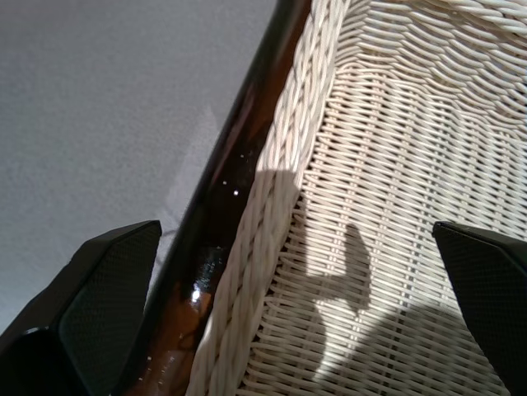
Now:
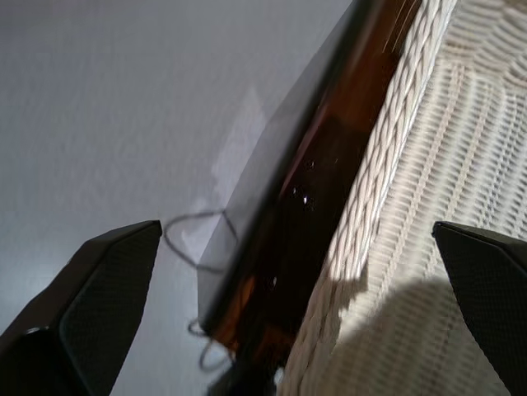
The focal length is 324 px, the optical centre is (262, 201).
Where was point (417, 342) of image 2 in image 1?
[354, 380]
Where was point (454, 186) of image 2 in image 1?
[384, 201]
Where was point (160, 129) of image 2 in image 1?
[114, 155]
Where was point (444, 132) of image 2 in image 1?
[369, 144]
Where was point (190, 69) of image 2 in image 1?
[143, 92]
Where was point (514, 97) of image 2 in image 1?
[440, 103]
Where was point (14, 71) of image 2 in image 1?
out of view
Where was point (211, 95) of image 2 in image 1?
[165, 116]
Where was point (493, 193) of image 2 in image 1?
[427, 206]
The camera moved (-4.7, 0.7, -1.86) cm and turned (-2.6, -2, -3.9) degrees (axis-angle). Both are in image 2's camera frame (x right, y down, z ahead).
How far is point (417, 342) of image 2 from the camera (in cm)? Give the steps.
Same point in image 1: (354, 380)
Lens distortion: small
With the camera's turn undone = (354, 380) rotated by (2.6, 2, 3.9) degrees = (352, 369)
Shift in x = 352 − 417 = -65 px
Pixels from centre = 352 − 262 = 90 px
Depth = (focal length × move right − pixels from centre × move ahead) / shift = (324 × (-4.7) − 90 × (-1.86)) / (-65) = (-1522.8 − (-167.4)) / (-65) = -1355.4 / (-65) = 20.9 cm
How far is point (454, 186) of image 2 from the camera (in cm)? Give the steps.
Same point in image 1: (384, 201)
Lens distortion: small
With the camera's turn undone = (384, 201) rotated by (2.6, 2, 3.9) degrees = (397, 195)
Shift in x = 397 − 454 = -57 px
Pixels from centre = 397 − 262 = 135 px
Depth = (focal length × move right − pixels from centre × move ahead) / shift = (324 × (-4.7) − 135 × (-1.86)) / (-57) = (-1522.8 − (-251.1)) / (-57) = -1271.7 / (-57) = 22.3 cm
